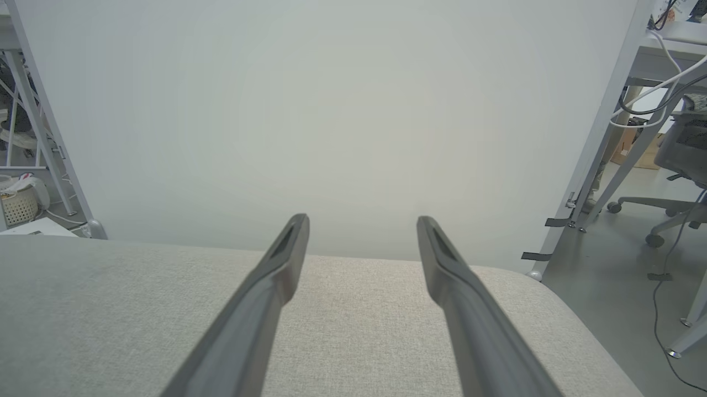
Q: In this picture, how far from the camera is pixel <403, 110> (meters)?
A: About 0.46 m.
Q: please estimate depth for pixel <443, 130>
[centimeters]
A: About 46 cm.
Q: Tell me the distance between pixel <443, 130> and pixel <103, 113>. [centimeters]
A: About 64 cm.
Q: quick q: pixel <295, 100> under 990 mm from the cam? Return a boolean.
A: True
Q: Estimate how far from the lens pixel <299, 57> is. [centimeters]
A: About 44 cm.
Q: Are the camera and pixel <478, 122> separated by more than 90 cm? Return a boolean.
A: False
